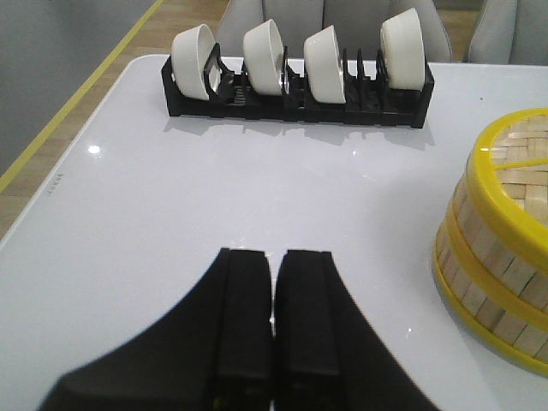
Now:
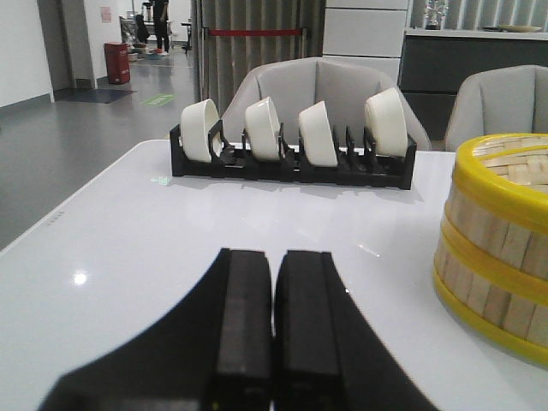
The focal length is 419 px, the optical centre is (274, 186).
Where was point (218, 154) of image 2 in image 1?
[216, 88]
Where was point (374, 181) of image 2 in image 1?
[384, 119]
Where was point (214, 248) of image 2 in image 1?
[216, 221]
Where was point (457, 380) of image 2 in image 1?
[442, 384]
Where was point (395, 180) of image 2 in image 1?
[407, 117]
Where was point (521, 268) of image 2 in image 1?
[520, 295]
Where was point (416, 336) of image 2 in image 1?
[409, 332]
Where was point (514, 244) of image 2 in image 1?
[516, 274]
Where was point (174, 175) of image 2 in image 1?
[170, 114]
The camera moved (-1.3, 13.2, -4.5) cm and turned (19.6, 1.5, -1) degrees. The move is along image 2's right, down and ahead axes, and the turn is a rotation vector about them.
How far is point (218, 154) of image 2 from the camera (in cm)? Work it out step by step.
Match in image 1: (216, 88)
Lens distortion: small
Without the rotation = (216, 88) rotated by (-19.6, -1.5, 1) degrees = (206, 232)
Parallax in y = 232 - 154 = 78 px
Pixels from centre = 232 - 186 = 46 px
Depth = (focal length * move down - pixels from centre * move ahead) / parallax = (419 * 13.2 - 46 * (-4.5)) / 78 = (5530.8 - (-207)) / 78 = 5737.8 / 78 = 73.6 cm
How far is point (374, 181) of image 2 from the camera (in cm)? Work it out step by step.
Match in image 1: (384, 119)
Lens distortion: small
Without the rotation = (384, 119) rotated by (-19.6, -1.5, 1) degrees = (373, 266)
Parallax in y = 266 - 181 = 85 px
Pixels from centre = 266 - 186 = 80 px
Depth = (focal length * move down - pixels from centre * move ahead) / parallax = (419 * 13.2 - 80 * (-4.5)) / 85 = (5530.8 - (-360)) / 85 = 5890.8 / 85 = 69.3 cm
